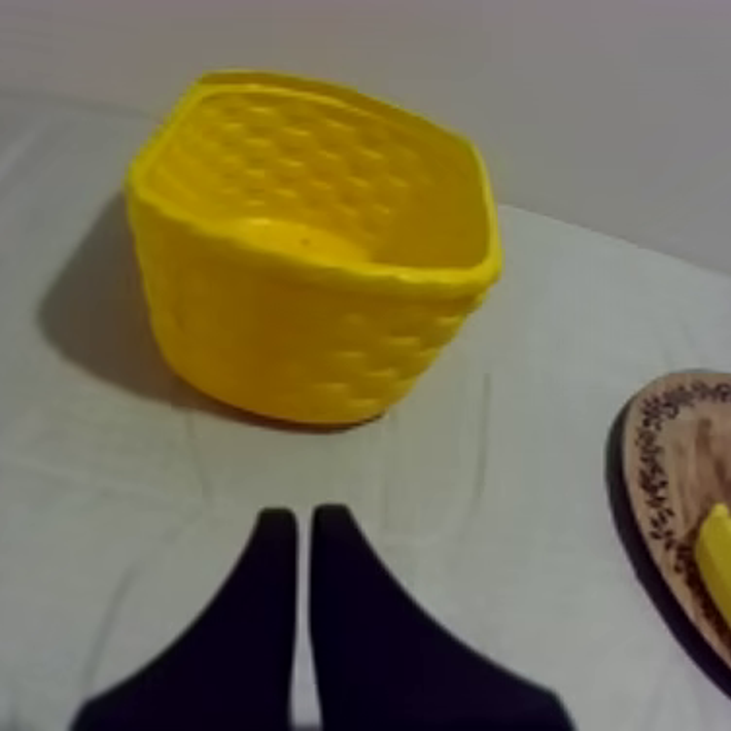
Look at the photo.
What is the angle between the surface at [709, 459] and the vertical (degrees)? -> 83
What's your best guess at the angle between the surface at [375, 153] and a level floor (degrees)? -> 87
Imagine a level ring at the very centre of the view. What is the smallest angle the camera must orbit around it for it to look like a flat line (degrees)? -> 37
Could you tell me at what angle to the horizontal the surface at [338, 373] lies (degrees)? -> 82
